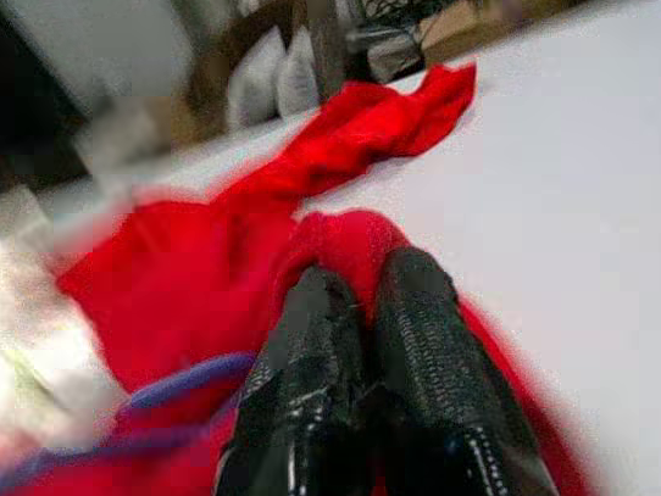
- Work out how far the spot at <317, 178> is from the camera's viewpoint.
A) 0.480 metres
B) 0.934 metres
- A)
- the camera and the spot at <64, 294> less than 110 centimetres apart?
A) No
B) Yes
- B)
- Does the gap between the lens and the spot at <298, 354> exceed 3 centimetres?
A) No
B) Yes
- B)
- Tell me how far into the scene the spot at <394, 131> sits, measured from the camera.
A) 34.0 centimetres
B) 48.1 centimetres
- B)
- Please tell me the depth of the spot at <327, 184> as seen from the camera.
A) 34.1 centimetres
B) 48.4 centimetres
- B)
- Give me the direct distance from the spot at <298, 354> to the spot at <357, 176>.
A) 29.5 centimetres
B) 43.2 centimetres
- B)
